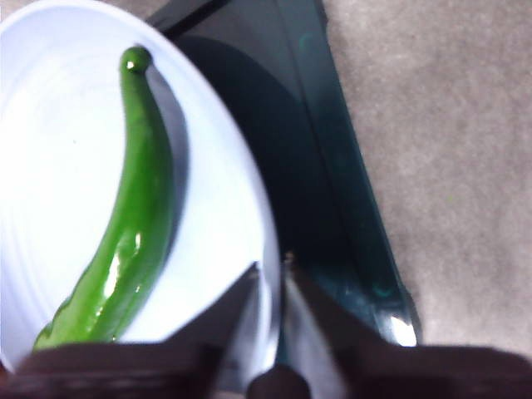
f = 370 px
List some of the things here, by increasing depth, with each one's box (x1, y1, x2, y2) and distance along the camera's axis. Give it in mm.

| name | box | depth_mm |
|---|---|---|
| dark green plastic tray | [148, 0, 419, 344] | 137 |
| green chili pepper | [34, 47, 175, 350] | 146 |

